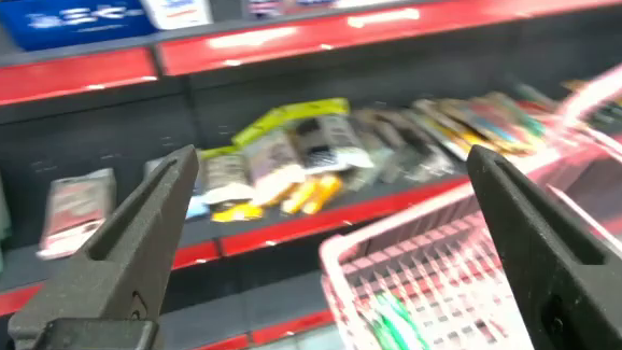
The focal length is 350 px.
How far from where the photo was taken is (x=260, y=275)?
3.481 feet

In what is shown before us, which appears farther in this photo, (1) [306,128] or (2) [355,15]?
(1) [306,128]

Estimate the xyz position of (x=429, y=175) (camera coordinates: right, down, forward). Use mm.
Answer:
(271, 1, 820)

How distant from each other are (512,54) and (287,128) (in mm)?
686

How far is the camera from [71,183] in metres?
0.793

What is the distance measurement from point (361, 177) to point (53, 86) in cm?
55.6

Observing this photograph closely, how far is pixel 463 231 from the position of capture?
57.4 cm

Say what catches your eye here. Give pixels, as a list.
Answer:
- pink wire cart [444, 289]

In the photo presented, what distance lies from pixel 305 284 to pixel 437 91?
0.696 meters

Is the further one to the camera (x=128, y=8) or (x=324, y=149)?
(x=324, y=149)

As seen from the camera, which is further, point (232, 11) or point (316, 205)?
point (316, 205)

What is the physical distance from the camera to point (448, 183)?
81.6 centimetres

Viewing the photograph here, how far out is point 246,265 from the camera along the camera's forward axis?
1.027 meters

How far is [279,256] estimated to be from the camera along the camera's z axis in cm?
104.5

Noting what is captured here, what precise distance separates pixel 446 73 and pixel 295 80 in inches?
17.01

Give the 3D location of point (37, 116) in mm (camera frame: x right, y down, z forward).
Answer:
(-616, -130, 766)

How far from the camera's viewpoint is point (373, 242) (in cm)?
46.6

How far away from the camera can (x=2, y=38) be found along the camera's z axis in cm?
44.3
